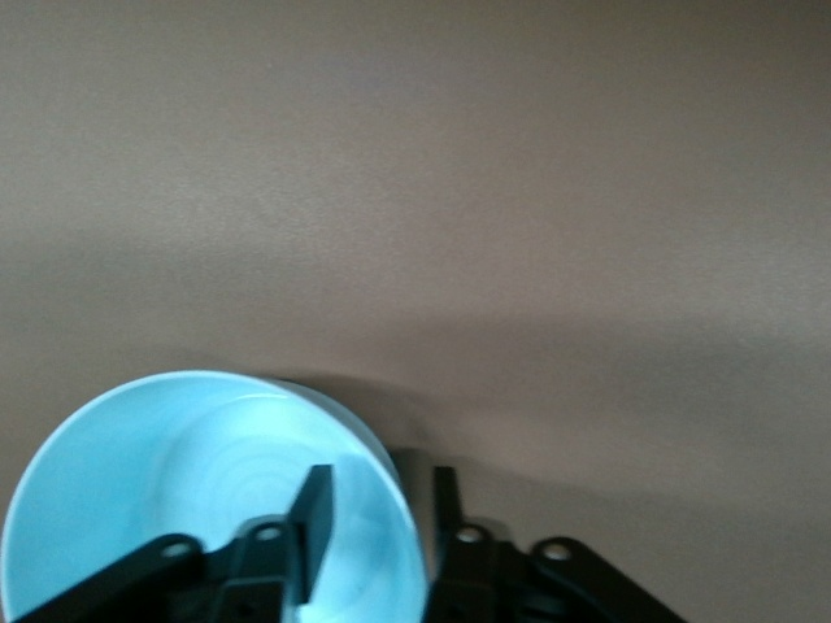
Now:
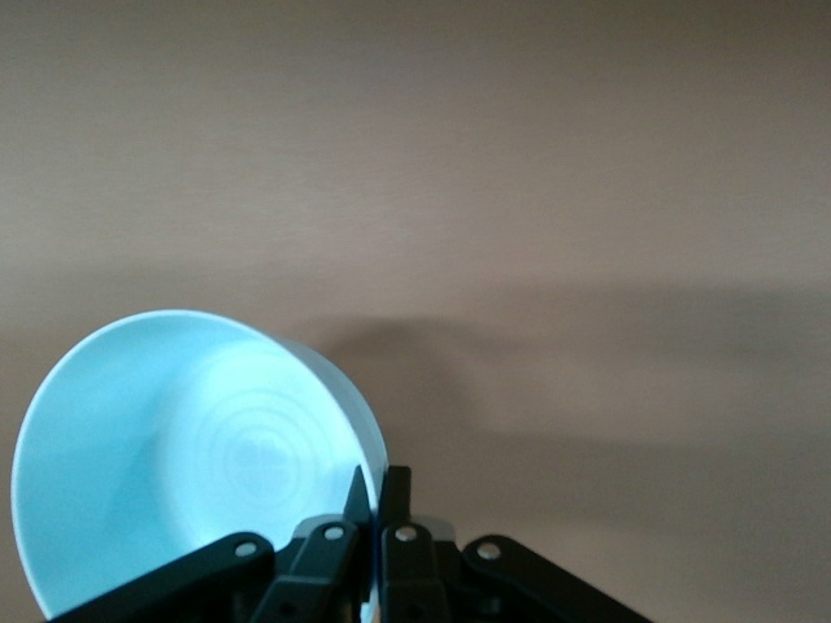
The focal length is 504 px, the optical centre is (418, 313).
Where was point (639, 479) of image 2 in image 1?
[428, 532]
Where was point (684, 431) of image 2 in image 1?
[487, 477]
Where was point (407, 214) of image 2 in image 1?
[180, 167]
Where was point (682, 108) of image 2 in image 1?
[519, 79]
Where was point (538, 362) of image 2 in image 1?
[319, 372]
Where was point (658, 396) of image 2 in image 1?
[460, 430]
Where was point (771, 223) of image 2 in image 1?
[609, 232]
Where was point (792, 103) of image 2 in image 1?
[643, 91]
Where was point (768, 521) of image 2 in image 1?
hidden
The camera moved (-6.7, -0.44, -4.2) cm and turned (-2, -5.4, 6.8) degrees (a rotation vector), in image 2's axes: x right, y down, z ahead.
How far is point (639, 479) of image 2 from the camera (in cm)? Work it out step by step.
Same point in image 1: (428, 532)
Lens distortion: small
Without the rotation = (428, 532) rotated by (2, 5.4, -6.8) degrees = (500, 508)
Parallax in x = 500 − 639 = -139 px
Pixels from centre = 500 − 418 = 82 px
Depth = (focal length × move right − pixels from centre × move ahead) ÷ parallax = (504 × (-6.7) − 82 × (-4.2)) ÷ (-139) = (-3376.8 − (-344.4)) ÷ (-139) = -3032.4 ÷ (-139) = 21.8 cm
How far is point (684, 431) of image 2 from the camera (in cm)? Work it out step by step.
Same point in image 1: (487, 477)
Lens distortion: small
Without the rotation = (487, 477) rotated by (2, 5.4, -6.8) degrees = (553, 449)
Parallax in x = 553 − 684 = -131 px
Pixels from centre = 553 − 418 = 135 px
Depth = (focal length × move right − pixels from centre × move ahead) ÷ parallax = (504 × (-6.7) − 135 × (-4.2)) ÷ (-131) = (-3376.8 − (-567)) ÷ (-131) = -2809.8 ÷ (-131) = 21.4 cm
